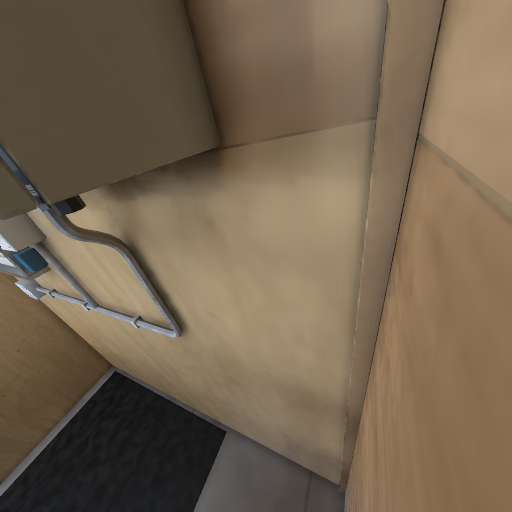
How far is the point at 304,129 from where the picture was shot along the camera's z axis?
0.146m

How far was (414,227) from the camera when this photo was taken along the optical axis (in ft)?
0.354

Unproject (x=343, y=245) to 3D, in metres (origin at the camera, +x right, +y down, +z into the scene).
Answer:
(0.081, -0.010, 0.186)

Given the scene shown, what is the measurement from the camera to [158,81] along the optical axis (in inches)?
4.75

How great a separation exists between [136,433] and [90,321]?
0.650 meters

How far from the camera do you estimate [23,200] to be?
0.076 metres

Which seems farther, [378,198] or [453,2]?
[378,198]

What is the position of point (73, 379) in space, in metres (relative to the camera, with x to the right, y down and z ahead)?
(-1.073, 0.726, 1.187)

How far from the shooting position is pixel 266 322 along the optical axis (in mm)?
312

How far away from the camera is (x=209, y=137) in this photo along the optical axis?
0.536 ft

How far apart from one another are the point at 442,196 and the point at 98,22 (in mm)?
165

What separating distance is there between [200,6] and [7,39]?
0.382ft

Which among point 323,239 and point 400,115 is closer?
point 400,115

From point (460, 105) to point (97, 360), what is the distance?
5.864 feet

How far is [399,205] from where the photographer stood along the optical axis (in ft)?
0.452

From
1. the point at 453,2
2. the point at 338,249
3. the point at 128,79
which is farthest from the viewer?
the point at 338,249

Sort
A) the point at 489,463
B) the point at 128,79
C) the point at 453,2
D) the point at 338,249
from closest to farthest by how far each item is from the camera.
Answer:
the point at 489,463
the point at 453,2
the point at 128,79
the point at 338,249

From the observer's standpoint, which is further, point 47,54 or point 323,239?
point 323,239

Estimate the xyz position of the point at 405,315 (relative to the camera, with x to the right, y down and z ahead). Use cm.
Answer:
(8.3, 3.3, 11.2)

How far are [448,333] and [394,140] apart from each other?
0.364 feet

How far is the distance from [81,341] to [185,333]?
3.896 feet

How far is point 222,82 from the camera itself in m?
0.150

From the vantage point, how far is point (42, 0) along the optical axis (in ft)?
0.250
